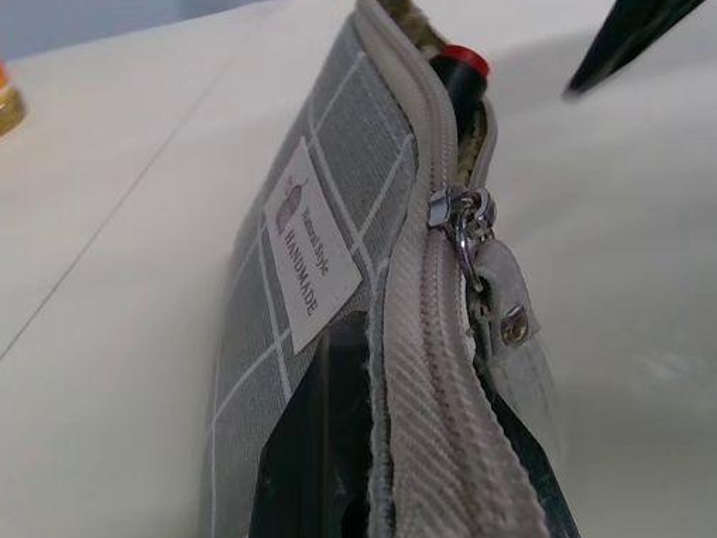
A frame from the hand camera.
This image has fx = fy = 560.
Pixel <460, 365> and pixel <349, 150>: distance in inches? Digits only.
3.1
the depth at pixel <455, 163> in inches? Digits only.
4.0
What distance is pixel <175, 105> from the camera at in inches? Digits only.
17.2
